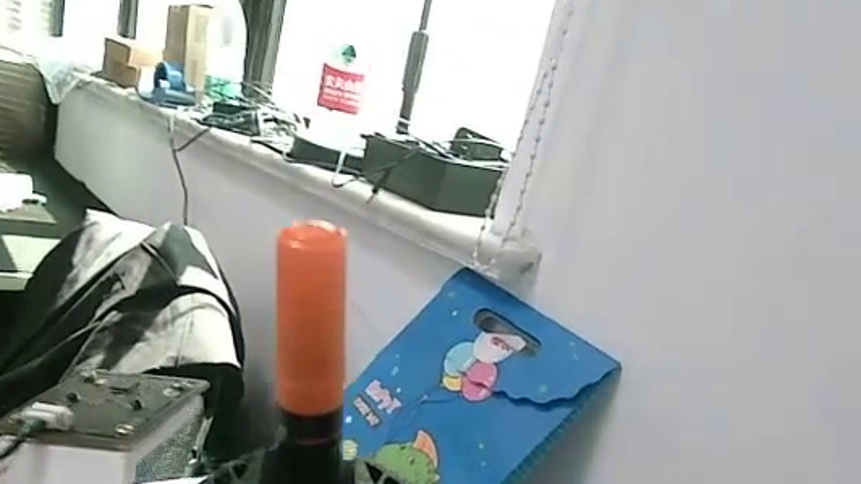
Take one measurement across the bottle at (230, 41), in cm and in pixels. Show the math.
Physical size ≈ 6.3 cm
Edge pixels: (208, 40), (247, 43)
Size in pixels = √((247 − 208)² + (43 − 40)²) = 39 px
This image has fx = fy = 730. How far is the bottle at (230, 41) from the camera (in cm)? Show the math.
Depth = focal length × physical size ÷ size in pixels = 730 × 6.3 ÷ 39 = 117.9 cm
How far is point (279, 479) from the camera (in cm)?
12.2
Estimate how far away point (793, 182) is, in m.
0.430
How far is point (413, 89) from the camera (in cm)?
84.8
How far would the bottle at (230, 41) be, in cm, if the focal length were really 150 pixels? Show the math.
Depth = focal length × physical size ÷ size in pixels = 150 × 6.3 ÷ 39 = 24.2 cm
